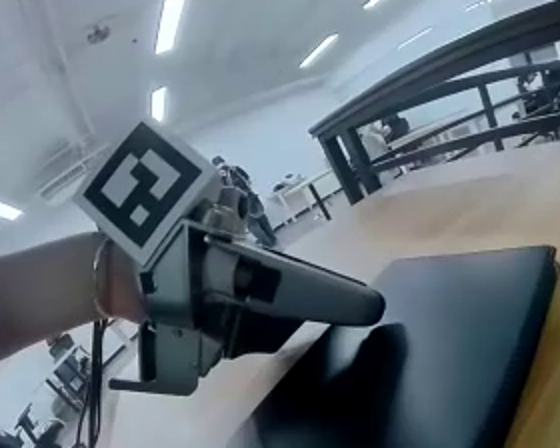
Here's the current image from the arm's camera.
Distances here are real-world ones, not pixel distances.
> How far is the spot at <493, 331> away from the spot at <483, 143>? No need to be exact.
75 cm.
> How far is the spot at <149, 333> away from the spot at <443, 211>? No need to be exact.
35 cm.
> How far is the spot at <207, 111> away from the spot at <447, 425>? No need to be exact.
660 cm.
